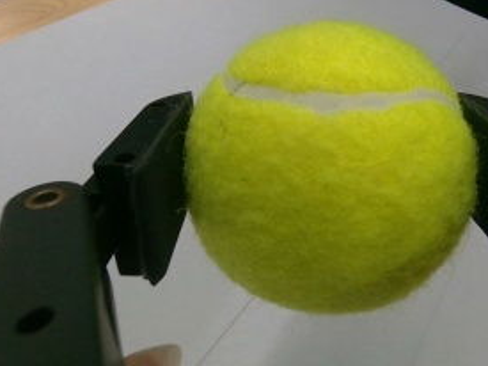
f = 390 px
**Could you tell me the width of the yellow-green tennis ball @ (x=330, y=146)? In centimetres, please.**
Around 5.6cm, I'd say.

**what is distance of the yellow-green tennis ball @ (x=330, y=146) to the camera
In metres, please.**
The camera is 0.059m from the yellow-green tennis ball @ (x=330, y=146).

